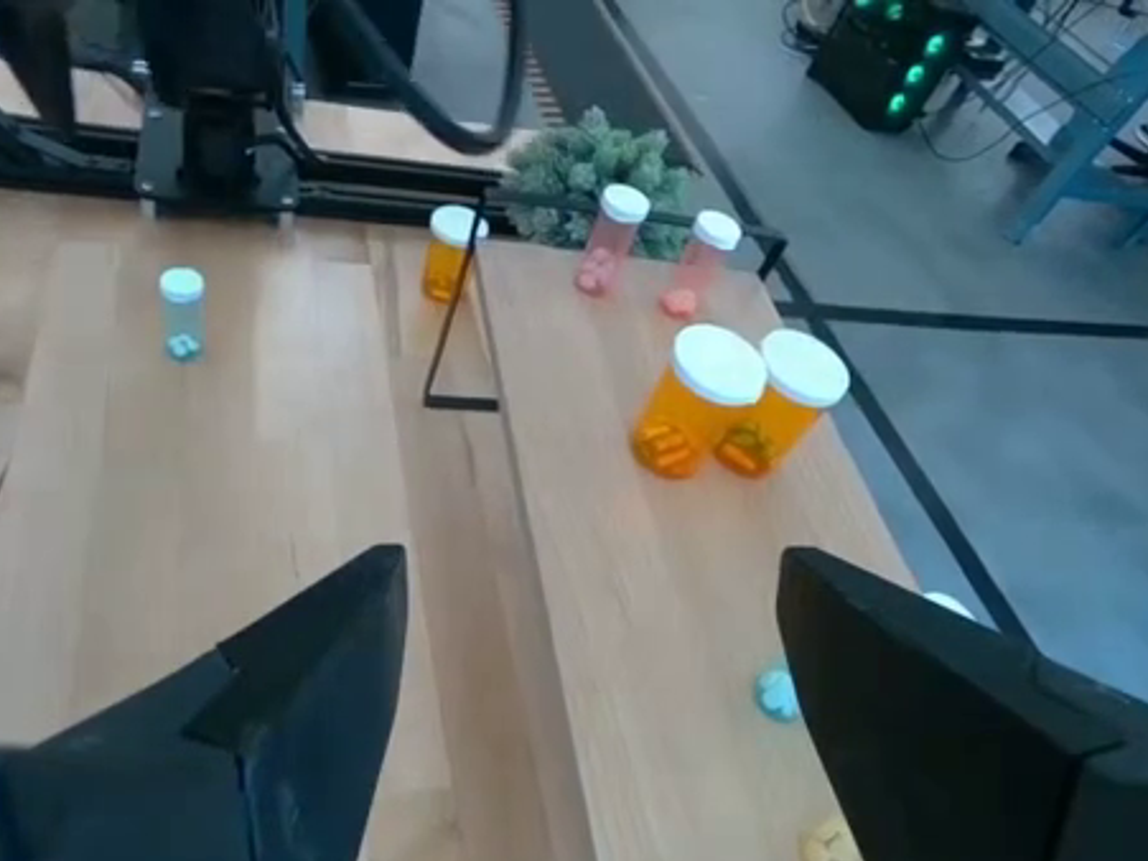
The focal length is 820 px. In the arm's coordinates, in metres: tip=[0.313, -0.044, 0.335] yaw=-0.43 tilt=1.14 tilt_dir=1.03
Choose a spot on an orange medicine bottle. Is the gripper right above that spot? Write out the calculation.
Orange medicine bottle: pixel (711, 383)
Where the gripper would land: below the image
Error right in the image ≈ 0.113 m
Error up in the image ≈ 0.218 m
Image right, in the arm's axes = (cos(yaw), sin(yaw)) = (cos(-0.43), sin(-0.43)) = (0.909, -0.417)
Image up, in the arm's axes = (-sin(yaw), cos(yaw)) = (0.417, 0.909)
Move = error right × image right + error up × image up = 0.113 × (0.909, -0.417) + 0.218 × (0.417, 0.909) = (0.194, 0.151) m
Target = tip + move = (0.313, -0.044) + (0.194, 0.151) = (0.507, 0.107) m
Distance to move = √(0.194² + 0.151²) = 0.246 m
Lined up (within 0.02 m)? 0.246 ≥ 0.02, so no
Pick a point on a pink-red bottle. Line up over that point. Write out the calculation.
Pink-red bottle: pixel (627, 205)
Where the gripper would land: below the image
Error right in the image ≈ 0.086 m
Error up in the image ≈ 0.356 m
Image right, in the arm's axes = (cos(yaw), sin(yaw)) = (cos(-0.43), sin(-0.43)) = (0.909, -0.417)
Image up, in the arm's axes = (-sin(yaw), cos(yaw)) = (0.417, 0.909)
Move = error right × image right + error up × image up = 0.086 × (0.909, -0.417) + 0.356 × (0.417, 0.909) = (0.227, 0.288) m
Target = tip + move = (0.313, -0.044) + (0.227, 0.288) = (0.540, 0.244) m
Distance to move = √(0.227² + 0.288²) = 0.367 m
Lined up before moving (within 0.02 m)? 0.367 ≥ 0.02, so no
